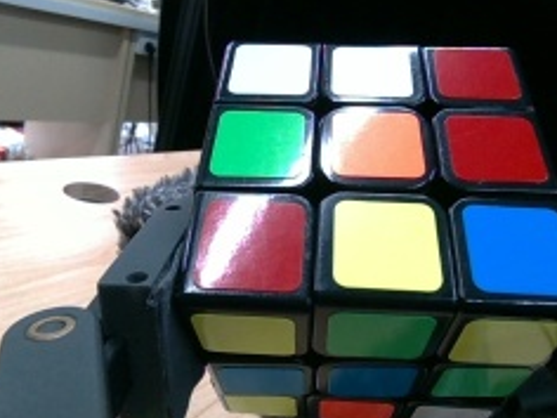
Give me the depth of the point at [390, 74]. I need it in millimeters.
97mm
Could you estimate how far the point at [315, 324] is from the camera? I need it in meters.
0.077m
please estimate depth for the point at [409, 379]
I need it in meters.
0.088m
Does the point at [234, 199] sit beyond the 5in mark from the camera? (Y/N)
N
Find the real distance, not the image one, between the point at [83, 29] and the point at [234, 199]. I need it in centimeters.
183.6cm
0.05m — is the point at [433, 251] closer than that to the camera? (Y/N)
N
